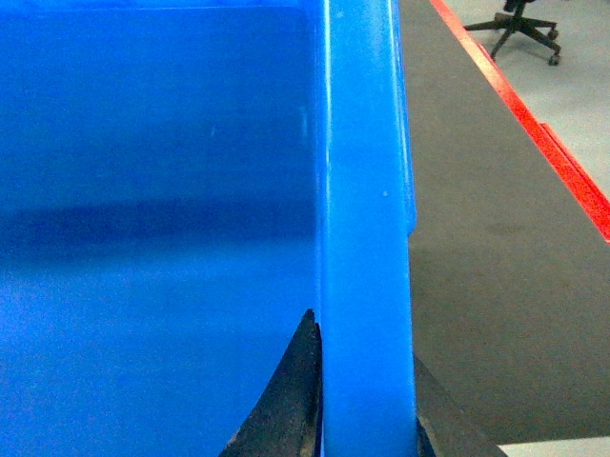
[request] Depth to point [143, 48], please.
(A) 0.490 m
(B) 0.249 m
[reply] (B) 0.249 m
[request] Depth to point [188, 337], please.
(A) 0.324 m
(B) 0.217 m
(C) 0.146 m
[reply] (B) 0.217 m
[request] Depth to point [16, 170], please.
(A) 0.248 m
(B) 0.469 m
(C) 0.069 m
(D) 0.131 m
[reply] (A) 0.248 m
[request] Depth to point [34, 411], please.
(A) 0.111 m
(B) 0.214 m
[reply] (B) 0.214 m
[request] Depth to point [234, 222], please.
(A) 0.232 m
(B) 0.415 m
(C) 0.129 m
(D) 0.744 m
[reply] (A) 0.232 m
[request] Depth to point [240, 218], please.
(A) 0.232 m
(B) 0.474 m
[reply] (A) 0.232 m
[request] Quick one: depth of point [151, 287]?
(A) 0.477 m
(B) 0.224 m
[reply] (B) 0.224 m
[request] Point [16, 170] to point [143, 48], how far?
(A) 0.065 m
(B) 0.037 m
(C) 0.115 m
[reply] (C) 0.115 m
